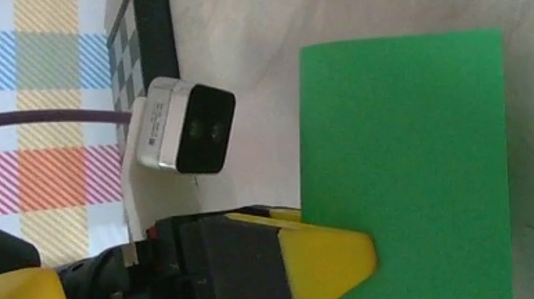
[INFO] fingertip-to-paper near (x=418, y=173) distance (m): 0.122
